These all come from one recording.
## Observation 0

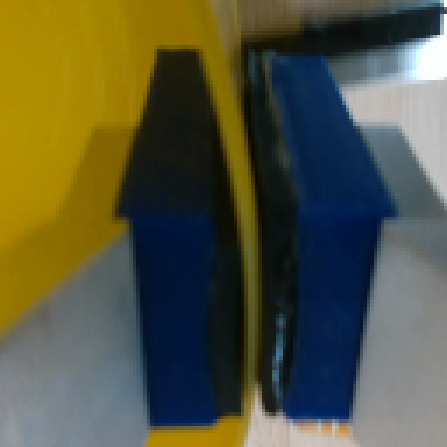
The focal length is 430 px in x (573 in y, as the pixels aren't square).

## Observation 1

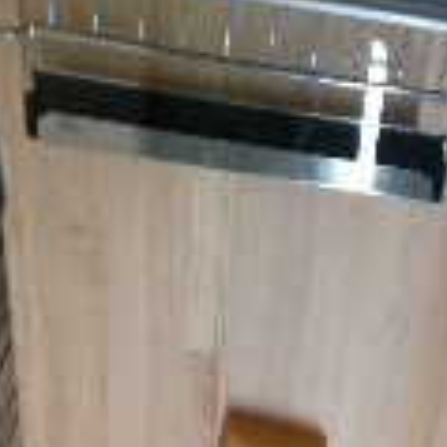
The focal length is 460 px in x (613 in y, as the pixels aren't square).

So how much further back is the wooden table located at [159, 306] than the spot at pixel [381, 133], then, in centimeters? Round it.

Roughly 8 centimetres.

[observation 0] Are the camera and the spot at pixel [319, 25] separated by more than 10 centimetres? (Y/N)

Y.

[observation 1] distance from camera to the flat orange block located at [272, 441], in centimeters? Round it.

Roughly 43 centimetres.

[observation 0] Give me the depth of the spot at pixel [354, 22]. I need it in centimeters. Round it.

Roughly 31 centimetres.

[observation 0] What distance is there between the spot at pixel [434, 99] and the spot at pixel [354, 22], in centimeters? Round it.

Roughly 7 centimetres.

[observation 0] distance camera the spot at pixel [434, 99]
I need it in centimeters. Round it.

Roughly 32 centimetres.

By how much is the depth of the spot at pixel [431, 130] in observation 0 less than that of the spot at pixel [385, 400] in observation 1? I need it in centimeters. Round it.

10 centimetres.

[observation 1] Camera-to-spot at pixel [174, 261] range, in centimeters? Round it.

Roughly 40 centimetres.

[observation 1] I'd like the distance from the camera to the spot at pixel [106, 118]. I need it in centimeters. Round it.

Roughly 35 centimetres.

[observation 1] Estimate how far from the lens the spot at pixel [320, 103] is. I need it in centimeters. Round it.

Roughly 34 centimetres.

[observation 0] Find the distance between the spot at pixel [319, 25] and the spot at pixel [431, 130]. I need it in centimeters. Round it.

Roughly 10 centimetres.

